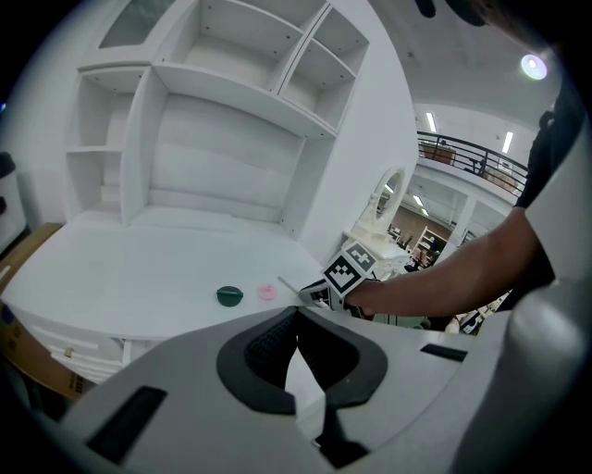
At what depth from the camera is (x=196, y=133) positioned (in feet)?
1.437

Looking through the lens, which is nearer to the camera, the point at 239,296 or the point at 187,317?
the point at 187,317

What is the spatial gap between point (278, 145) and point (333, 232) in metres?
0.824

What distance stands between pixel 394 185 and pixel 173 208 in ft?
6.636

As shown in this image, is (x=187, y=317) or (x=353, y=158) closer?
(x=187, y=317)

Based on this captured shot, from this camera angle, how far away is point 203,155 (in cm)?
50.1

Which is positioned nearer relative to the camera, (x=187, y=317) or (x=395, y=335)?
(x=395, y=335)

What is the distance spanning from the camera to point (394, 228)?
5396 mm

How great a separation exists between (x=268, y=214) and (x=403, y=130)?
160.5 centimetres

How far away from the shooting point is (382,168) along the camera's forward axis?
3.644 ft

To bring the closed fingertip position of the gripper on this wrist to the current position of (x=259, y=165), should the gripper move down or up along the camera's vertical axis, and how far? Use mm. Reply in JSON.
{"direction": "up", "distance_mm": 418}

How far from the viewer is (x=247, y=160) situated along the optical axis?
0.603 metres

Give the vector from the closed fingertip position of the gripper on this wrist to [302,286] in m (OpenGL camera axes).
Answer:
(0.015, -0.090, -0.293)

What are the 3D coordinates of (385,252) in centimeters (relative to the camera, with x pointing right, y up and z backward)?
(81.3, -12.6, -112.0)

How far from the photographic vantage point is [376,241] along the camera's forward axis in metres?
1.366

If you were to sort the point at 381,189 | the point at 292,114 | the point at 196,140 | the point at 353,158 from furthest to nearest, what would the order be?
the point at 381,189 > the point at 353,158 > the point at 196,140 > the point at 292,114

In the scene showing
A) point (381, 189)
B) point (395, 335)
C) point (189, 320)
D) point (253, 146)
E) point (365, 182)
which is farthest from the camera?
point (381, 189)

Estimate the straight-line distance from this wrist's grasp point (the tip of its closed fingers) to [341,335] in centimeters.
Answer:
5.3

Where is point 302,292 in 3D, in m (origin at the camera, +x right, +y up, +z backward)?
(0.022, -0.137, -0.341)

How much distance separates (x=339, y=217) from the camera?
1140 millimetres

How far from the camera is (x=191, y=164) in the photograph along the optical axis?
492 millimetres

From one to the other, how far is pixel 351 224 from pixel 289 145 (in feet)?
3.001

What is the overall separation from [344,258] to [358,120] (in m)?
1.031

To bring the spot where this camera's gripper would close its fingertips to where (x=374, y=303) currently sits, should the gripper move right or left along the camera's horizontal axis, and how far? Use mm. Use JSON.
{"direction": "right", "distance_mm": 144}

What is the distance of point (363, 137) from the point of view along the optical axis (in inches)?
32.62

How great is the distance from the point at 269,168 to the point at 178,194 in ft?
1.507

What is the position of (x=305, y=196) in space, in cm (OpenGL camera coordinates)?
(5.5, 20.1, -65.7)
